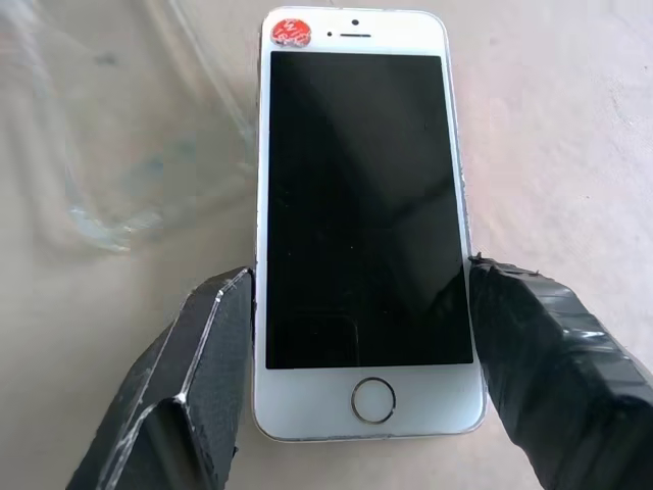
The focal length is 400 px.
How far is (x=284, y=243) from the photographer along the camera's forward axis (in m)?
0.102

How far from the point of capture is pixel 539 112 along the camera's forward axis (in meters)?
0.133

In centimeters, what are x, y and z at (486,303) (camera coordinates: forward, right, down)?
(9.1, 3.7, 1.3)

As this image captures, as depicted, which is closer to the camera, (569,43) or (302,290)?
(302,290)

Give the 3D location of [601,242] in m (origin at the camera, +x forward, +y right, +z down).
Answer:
(0.115, 0.081, -0.001)

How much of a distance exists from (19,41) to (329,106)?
0.415 ft

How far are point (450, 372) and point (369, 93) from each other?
0.078 meters

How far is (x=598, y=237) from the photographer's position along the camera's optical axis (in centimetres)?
11.5

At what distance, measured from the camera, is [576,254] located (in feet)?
0.373

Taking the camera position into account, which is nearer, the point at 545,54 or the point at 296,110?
the point at 296,110

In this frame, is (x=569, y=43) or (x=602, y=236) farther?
(x=569, y=43)

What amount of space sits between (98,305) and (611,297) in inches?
5.64

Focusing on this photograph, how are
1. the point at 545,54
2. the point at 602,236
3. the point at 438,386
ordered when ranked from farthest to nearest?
the point at 545,54
the point at 602,236
the point at 438,386

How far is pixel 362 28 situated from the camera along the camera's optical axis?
0.392 feet

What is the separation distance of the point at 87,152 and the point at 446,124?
11.4 centimetres

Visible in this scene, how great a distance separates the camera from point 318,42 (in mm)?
117

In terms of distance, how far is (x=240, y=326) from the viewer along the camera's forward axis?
89 mm

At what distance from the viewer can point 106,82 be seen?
0.467 feet

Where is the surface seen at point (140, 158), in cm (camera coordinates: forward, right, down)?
(13.0, -5.9, -2.8)

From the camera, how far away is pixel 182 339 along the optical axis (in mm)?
67

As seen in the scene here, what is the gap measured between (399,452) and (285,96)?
97 millimetres

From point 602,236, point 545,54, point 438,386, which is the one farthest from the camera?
point 545,54

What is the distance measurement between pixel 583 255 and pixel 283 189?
0.284 feet
